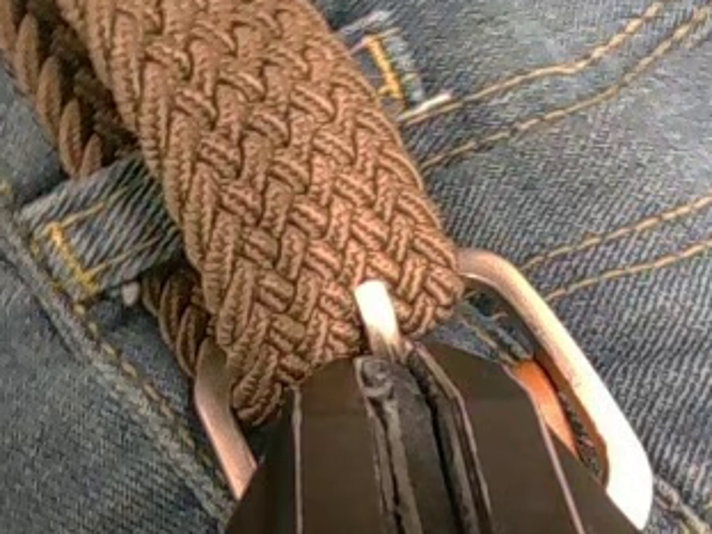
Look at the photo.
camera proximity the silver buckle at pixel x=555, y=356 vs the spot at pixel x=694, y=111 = silver buckle at pixel x=555, y=356
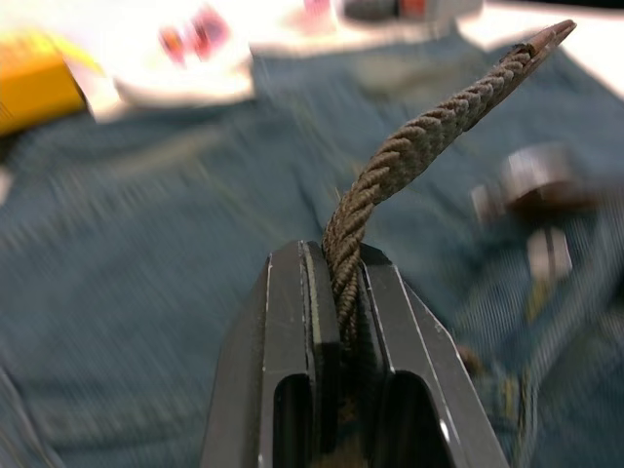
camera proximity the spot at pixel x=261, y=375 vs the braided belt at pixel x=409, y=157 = spot at pixel x=261, y=375
